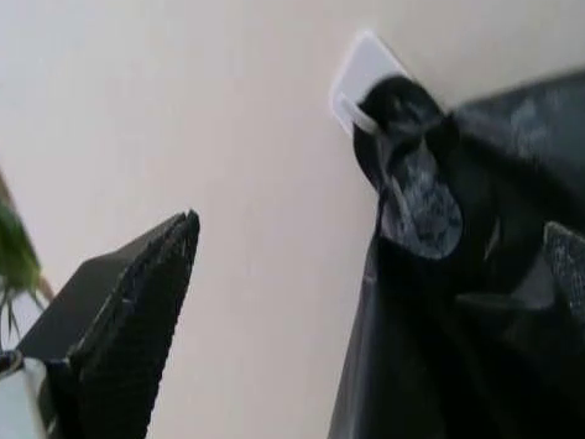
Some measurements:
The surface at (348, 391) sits 24.8 centimetres from the camera.
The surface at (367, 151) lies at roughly 24.2 centimetres from the camera.
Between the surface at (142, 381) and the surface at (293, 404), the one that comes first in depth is the surface at (142, 381).
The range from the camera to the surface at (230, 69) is 35.5 centimetres.
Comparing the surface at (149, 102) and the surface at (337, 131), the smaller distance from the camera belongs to the surface at (337, 131).
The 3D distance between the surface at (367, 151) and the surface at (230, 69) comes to 16.6 centimetres.
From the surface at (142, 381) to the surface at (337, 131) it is 22.9 centimetres.
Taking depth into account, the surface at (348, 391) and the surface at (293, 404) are 13.3 centimetres apart.
